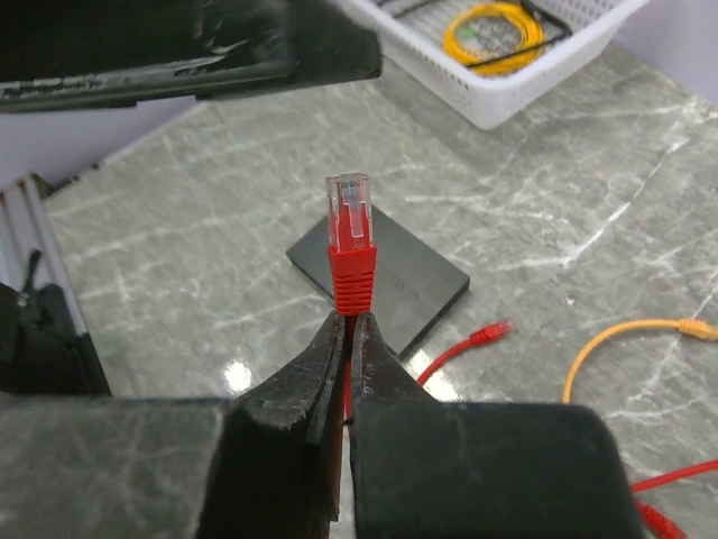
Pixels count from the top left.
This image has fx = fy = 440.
Depth to pixel (239, 47), please. Measure in metres. Digits only. 0.09
Give me the range from the camera to pixel (569, 111). Measure in metres. Digits only. 0.51
depth of pixel (44, 307)
Measure in metres. Digits only. 0.49
the camera and pixel (629, 283) more than 0.2 m apart? Yes or no? Yes
Report the depth value at pixel (235, 193). Measure in metres. Digits only. 0.53
Is pixel (526, 396) further away from the camera than pixel (460, 237)? Yes or no? No
